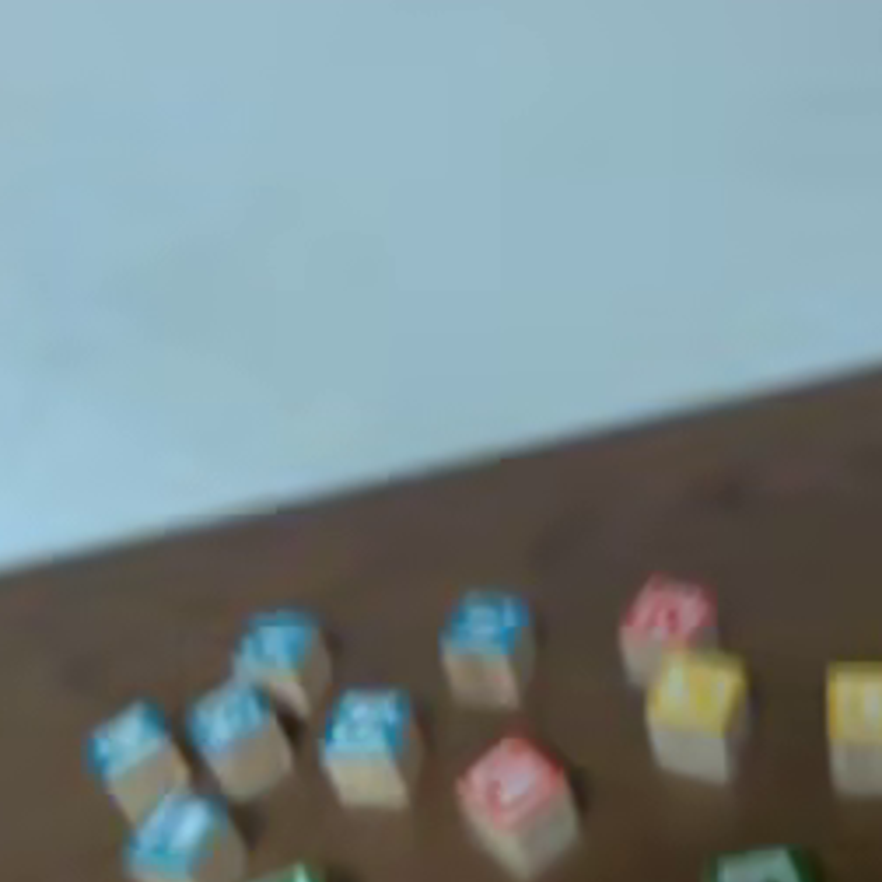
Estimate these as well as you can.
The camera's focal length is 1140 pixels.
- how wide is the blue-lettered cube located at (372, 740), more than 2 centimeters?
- yes
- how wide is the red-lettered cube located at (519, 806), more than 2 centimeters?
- yes
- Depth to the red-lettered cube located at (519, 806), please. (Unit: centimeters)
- 40 centimeters
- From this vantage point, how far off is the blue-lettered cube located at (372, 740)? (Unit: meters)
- 0.44 meters
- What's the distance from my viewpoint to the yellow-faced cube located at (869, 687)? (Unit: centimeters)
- 41 centimeters
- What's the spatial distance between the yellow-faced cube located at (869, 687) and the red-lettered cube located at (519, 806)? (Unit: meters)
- 0.13 meters
